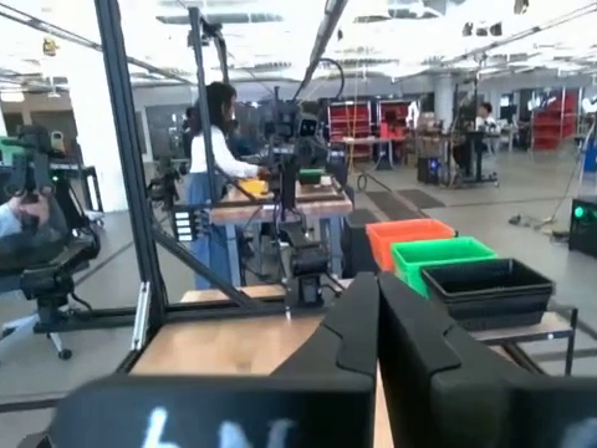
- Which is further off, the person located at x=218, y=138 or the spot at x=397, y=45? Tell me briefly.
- the spot at x=397, y=45
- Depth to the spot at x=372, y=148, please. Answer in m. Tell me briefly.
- 5.37 metres, roughly.
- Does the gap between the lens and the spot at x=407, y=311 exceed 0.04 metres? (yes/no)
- yes
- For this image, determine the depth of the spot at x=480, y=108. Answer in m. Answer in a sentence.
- It's 5.07 metres away.
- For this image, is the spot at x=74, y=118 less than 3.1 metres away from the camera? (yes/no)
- no
